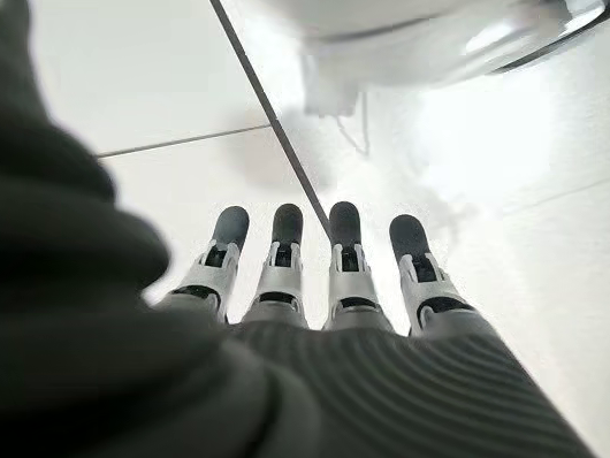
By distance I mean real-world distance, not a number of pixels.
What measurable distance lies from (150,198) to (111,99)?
0.086m

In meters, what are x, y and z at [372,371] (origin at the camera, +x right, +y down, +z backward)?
(0.012, 0.026, -0.063)

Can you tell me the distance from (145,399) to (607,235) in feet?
2.219

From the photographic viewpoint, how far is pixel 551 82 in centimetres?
49.8

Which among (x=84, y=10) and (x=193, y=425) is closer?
(x=193, y=425)

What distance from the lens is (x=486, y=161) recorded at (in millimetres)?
559

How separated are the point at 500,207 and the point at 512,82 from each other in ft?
0.623

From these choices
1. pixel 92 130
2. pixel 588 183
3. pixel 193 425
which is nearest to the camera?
pixel 193 425

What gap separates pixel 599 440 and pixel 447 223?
1.537 feet

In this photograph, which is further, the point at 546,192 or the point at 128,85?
the point at 546,192

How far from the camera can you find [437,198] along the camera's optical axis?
23.44 inches

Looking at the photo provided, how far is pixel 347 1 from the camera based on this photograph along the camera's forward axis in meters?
0.505

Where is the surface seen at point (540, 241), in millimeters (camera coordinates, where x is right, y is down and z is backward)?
(376, 19, -570)

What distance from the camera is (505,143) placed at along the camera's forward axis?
54.4 cm

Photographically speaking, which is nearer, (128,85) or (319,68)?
(128,85)

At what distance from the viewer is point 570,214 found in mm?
544

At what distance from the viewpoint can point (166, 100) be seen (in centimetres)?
32.7

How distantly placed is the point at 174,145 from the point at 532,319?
2.076 feet

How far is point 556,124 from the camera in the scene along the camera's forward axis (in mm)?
514

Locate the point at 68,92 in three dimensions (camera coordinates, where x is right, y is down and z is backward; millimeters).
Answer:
(-167, -96, -235)

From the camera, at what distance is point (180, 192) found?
0.984ft

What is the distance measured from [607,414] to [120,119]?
2.780 feet

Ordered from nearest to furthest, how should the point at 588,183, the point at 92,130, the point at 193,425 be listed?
1. the point at 193,425
2. the point at 92,130
3. the point at 588,183
